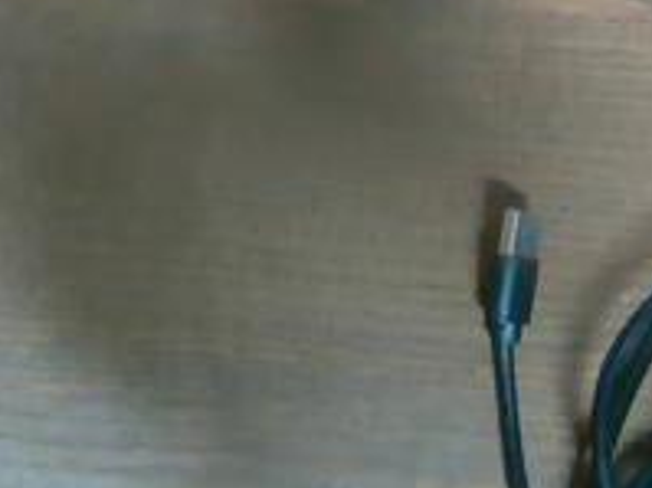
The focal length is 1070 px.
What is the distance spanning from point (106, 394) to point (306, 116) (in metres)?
0.09

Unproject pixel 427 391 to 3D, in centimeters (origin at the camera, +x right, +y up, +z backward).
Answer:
(2.6, -3.8, -28.8)

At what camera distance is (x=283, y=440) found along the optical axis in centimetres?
28.1

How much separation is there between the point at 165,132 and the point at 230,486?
9.6cm

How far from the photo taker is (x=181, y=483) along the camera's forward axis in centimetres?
27.6

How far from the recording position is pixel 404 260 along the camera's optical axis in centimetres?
29.3

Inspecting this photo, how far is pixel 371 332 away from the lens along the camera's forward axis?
0.29 metres

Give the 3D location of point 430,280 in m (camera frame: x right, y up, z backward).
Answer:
(0.028, -0.009, -0.293)

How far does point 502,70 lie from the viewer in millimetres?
306

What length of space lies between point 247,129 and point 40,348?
3.19 inches

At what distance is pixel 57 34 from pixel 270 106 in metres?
0.06

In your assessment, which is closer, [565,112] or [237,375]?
[237,375]

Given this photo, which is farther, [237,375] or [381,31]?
[381,31]

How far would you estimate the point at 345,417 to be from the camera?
0.28m

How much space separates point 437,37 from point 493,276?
7.0cm

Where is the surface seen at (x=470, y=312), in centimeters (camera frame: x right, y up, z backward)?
(3.8, -1.8, -29.3)

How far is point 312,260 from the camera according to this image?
29.0 cm

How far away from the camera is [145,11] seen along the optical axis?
0.978 feet

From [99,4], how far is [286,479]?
140 mm

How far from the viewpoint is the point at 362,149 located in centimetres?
29.8
